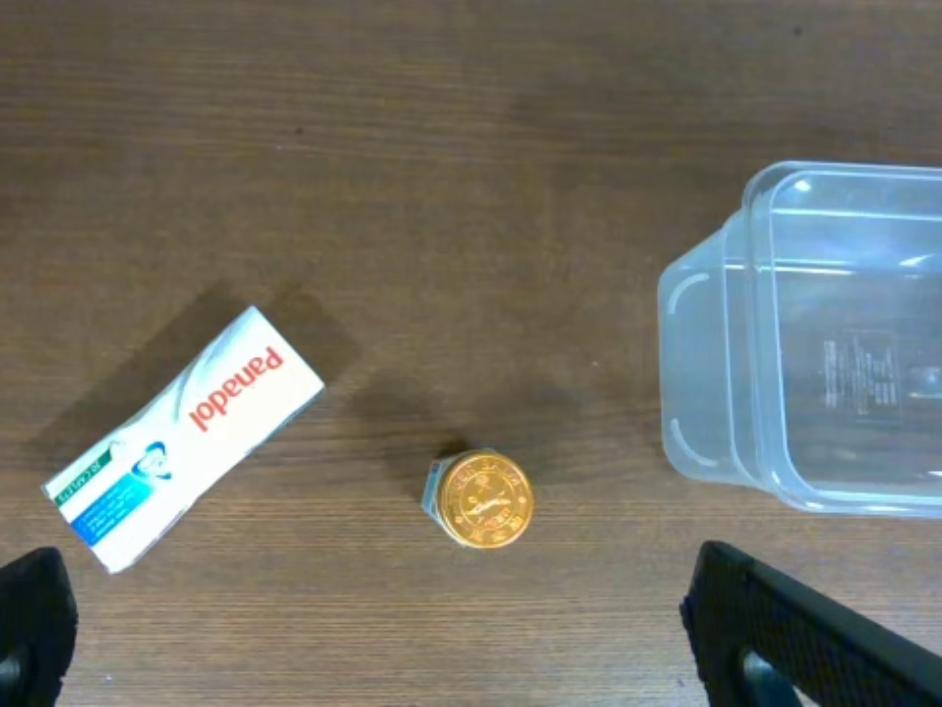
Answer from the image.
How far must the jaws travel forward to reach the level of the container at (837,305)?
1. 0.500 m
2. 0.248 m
2
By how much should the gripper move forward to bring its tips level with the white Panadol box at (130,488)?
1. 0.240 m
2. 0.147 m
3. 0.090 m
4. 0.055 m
2
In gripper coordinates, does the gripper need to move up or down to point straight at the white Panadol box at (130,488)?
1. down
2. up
1
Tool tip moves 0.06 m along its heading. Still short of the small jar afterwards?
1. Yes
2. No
1
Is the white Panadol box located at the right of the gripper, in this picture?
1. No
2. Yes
1
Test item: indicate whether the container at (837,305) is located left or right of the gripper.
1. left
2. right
2
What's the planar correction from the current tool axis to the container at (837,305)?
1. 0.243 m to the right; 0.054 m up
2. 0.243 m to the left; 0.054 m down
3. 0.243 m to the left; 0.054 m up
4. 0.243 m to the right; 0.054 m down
4
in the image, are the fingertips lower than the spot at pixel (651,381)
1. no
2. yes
2
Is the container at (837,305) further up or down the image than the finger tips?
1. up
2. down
1
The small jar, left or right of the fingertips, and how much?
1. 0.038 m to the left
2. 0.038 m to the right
2
